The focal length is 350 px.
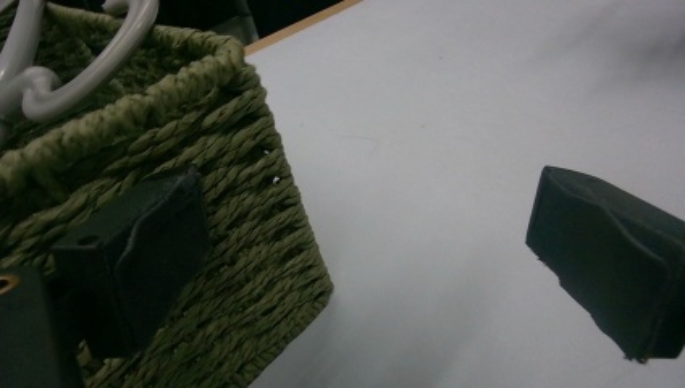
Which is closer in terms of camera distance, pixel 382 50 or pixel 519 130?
pixel 519 130

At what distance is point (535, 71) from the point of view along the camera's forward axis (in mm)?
296

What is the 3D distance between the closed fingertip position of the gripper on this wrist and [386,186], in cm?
11.0

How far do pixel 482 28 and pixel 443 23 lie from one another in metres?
0.052

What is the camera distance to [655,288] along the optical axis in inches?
2.31

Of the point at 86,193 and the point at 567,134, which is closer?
the point at 86,193

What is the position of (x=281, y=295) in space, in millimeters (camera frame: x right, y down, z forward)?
(-24, 40, 139)

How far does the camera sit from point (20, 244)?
0.235ft

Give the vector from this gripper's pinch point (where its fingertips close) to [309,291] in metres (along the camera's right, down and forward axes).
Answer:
(-0.024, 0.040, 0.039)

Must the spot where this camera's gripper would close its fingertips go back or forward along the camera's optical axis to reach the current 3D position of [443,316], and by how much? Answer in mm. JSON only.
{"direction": "forward", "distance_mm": 41}

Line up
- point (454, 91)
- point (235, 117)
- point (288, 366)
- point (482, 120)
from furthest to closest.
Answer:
point (454, 91) > point (482, 120) > point (288, 366) > point (235, 117)

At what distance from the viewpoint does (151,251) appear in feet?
0.219

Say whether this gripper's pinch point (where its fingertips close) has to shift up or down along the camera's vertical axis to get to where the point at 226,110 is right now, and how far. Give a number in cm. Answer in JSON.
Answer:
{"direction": "up", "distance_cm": 2.4}

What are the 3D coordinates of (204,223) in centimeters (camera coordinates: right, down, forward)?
(-3.3, 0.7, 8.3)

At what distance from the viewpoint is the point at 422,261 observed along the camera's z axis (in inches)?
6.88

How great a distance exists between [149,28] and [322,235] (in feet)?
0.412

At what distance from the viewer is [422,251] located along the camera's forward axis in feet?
0.588

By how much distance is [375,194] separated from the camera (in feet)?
0.709

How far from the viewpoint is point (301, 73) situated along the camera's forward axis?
14.89 inches

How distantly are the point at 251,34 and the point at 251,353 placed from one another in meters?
1.880

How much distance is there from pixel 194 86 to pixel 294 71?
0.320m

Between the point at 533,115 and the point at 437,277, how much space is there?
15.6 centimetres

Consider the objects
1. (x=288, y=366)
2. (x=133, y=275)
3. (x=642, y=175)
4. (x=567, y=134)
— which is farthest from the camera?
(x=567, y=134)

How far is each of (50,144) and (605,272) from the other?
11.1 centimetres

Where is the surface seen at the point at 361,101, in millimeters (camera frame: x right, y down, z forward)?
(16, -82, 307)

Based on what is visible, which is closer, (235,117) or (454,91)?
(235,117)

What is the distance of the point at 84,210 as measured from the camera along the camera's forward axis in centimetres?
7.7
